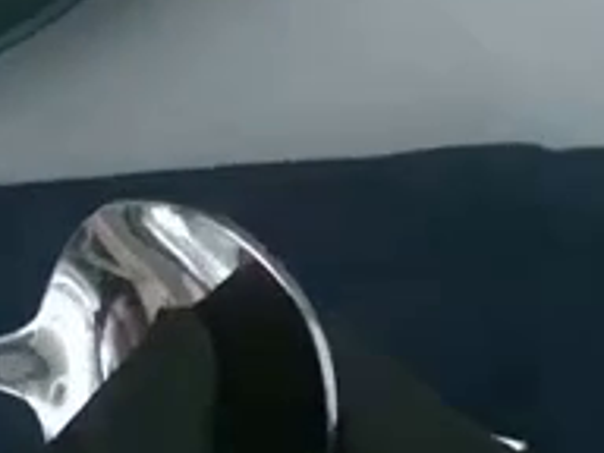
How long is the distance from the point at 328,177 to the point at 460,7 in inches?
1.50

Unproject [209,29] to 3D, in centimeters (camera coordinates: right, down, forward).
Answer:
(-1.8, -3.7, 19.2)

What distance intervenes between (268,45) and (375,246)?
1.66 inches

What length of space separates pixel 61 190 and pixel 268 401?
4.26 inches

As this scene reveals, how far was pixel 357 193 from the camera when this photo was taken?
182 mm

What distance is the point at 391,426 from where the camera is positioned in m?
0.080

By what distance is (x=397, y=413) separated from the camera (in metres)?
0.083

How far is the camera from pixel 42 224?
0.191 meters

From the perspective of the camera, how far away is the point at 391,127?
187mm

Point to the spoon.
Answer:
(73, 347)

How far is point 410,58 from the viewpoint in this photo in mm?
187

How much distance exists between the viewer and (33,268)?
190mm

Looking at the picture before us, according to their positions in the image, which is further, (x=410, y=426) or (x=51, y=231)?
(x=51, y=231)

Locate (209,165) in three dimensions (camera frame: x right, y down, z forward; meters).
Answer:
(-0.018, -0.012, 0.192)

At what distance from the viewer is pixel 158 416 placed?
0.257 feet

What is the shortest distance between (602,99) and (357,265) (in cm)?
5.0

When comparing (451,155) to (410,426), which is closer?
(410,426)
